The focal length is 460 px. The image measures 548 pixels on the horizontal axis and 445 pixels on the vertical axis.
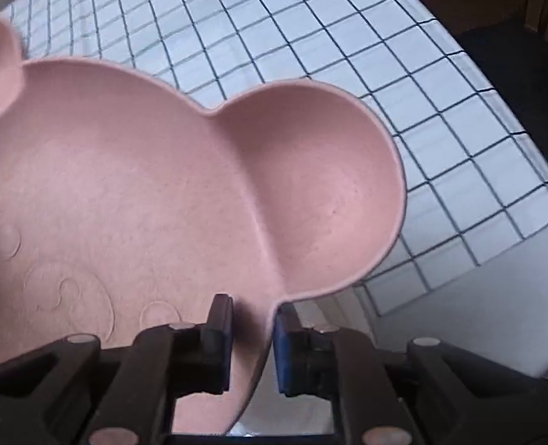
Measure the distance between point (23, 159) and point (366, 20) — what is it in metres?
0.346

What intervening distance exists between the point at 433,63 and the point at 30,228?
339 millimetres

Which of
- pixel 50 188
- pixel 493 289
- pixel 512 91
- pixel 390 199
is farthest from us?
pixel 512 91

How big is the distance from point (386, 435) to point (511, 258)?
279 millimetres

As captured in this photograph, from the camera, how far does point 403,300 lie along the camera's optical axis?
30.6cm

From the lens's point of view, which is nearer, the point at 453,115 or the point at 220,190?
the point at 220,190

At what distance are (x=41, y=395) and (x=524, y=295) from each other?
0.991 ft

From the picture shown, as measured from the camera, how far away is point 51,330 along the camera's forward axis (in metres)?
0.183

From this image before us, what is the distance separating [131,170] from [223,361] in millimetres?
97

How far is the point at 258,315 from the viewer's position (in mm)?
145

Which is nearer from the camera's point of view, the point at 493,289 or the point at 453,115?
the point at 493,289

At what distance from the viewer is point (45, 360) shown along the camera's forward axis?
7.9 centimetres

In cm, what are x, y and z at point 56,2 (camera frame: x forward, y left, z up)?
(59.2, 32.9, 33.3)

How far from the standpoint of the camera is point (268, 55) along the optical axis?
424 mm

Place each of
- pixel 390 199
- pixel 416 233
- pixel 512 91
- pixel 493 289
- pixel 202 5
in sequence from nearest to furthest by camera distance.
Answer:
pixel 390 199
pixel 493 289
pixel 416 233
pixel 202 5
pixel 512 91

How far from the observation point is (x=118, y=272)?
17.9 cm

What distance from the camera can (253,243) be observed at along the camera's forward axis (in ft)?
0.505

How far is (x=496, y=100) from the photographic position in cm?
34.1

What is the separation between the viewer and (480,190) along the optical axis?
31.8cm

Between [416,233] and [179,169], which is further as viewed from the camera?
[416,233]

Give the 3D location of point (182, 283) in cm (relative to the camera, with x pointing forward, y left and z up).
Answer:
(16.8, 3.4, -2.3)

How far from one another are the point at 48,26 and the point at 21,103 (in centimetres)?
50.7

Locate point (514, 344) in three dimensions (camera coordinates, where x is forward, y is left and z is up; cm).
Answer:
(27.3, -16.1, -8.3)
